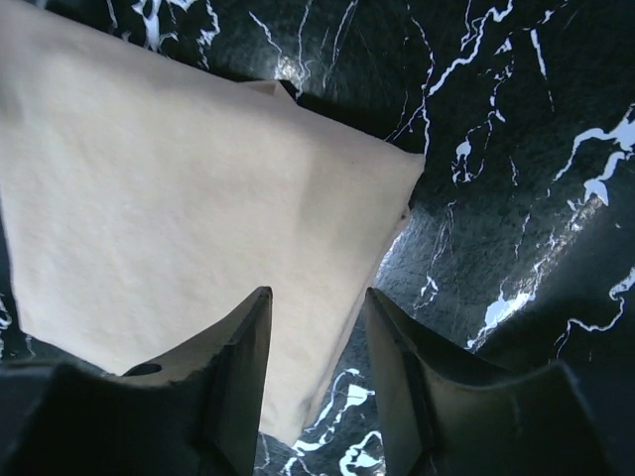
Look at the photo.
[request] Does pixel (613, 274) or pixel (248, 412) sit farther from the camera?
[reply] pixel (613, 274)
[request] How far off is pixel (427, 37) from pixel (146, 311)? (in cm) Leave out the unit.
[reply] 20.5
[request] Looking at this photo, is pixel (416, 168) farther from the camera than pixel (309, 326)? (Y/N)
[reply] N.
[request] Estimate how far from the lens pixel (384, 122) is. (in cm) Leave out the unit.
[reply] 17.5
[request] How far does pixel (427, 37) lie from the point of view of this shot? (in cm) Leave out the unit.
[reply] 15.7
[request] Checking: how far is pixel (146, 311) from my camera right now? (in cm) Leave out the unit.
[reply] 22.8
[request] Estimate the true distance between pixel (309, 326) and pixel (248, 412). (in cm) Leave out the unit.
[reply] 9.7
